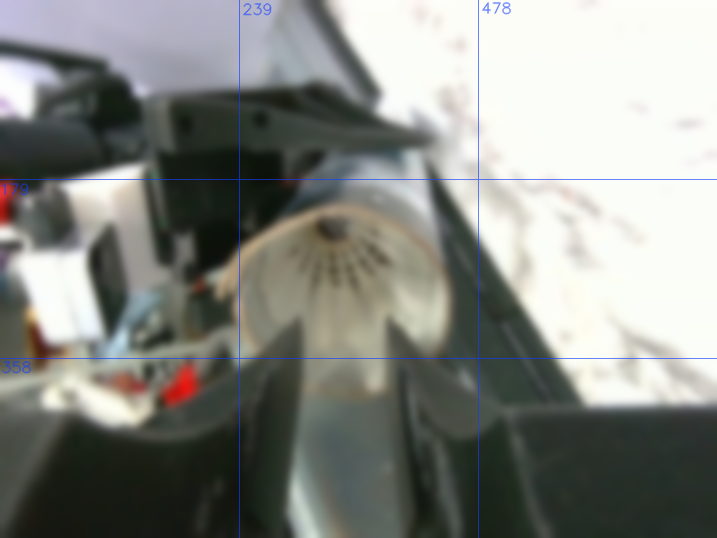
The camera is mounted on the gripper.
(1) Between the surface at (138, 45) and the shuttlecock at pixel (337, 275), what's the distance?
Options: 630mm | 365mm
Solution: 630mm
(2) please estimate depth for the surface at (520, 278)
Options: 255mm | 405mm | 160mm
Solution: 405mm
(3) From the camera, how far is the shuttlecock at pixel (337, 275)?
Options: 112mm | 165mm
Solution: 165mm
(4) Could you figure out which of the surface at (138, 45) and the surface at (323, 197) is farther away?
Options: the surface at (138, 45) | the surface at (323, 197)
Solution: the surface at (138, 45)
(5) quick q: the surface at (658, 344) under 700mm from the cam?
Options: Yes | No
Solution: Yes
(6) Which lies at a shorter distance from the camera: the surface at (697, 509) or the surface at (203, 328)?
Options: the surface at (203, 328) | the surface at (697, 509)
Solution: the surface at (697, 509)
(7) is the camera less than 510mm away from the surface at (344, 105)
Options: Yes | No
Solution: Yes
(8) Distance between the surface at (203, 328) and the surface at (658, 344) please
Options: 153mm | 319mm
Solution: 319mm
